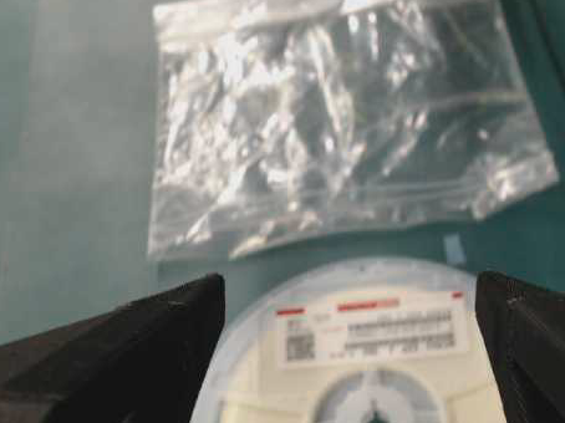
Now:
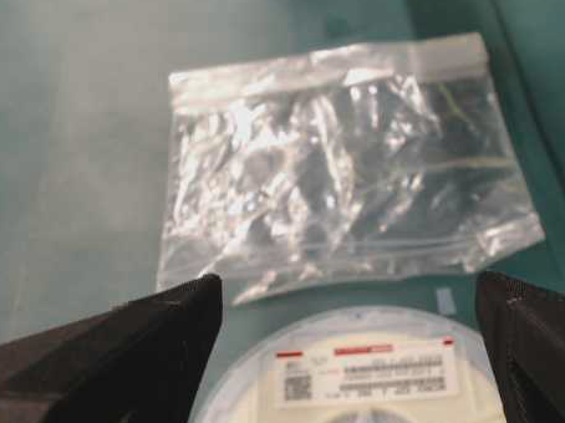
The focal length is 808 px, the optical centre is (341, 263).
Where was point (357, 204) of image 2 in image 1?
[358, 146]
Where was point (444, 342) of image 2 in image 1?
[453, 295]
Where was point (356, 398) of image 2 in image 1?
[361, 357]
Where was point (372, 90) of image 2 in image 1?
[371, 18]
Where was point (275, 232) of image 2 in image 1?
[272, 178]
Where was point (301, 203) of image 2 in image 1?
[299, 146]
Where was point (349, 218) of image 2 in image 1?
[349, 161]
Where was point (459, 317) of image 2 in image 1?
[469, 268]
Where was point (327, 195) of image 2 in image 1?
[327, 137]
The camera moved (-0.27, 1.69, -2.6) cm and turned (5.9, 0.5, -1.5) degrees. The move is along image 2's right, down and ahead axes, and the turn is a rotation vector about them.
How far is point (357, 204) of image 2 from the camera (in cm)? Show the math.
In image 1: (358, 146)
Lens distortion: small
Corrected for the turn = (358, 146) rotated by (-5.9, -0.5, 1.5) degrees = (353, 230)
Disparity in y = 230 - 204 = 26 px
Pixels from centre = 230 - 263 = -33 px
Depth = (focal length * move down - pixels from centre * move ahead) / disparity = (808 * 1.69 - (-33) * (-2.6)) / 26 = (1365.52 - 85.8) / 26 = 1279.72 / 26 = 49.2 cm
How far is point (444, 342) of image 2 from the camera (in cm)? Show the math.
In image 1: (453, 295)
Lens distortion: small
Corrected for the turn = (453, 295) rotated by (-5.9, -0.5, 1.5) degrees = (445, 382)
Disparity in y = 382 - 342 = 40 px
Pixels from centre = 382 - 263 = 119 px
Depth = (focal length * move down - pixels from centre * move ahead) / disparity = (808 * 1.69 - 119 * (-2.6)) / 40 = (1365.52 - (-309.4)) / 40 = 1674.92 / 40 = 41.9 cm
